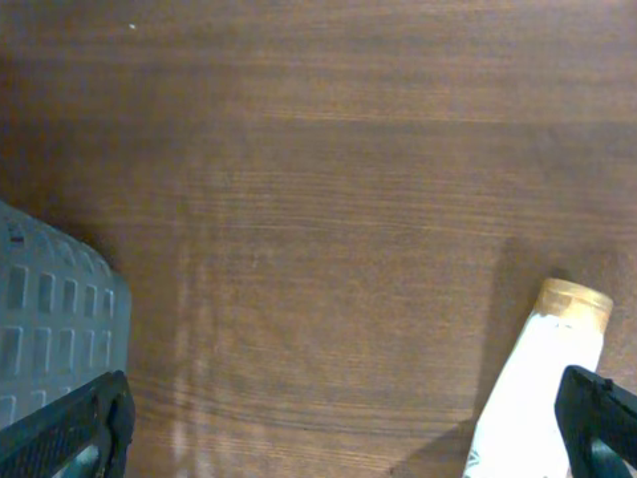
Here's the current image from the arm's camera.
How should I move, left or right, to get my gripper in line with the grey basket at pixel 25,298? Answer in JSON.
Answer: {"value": "left"}
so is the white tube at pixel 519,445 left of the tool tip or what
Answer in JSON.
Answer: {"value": false}
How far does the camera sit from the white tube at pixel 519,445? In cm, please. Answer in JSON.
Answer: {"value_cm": 29.8}
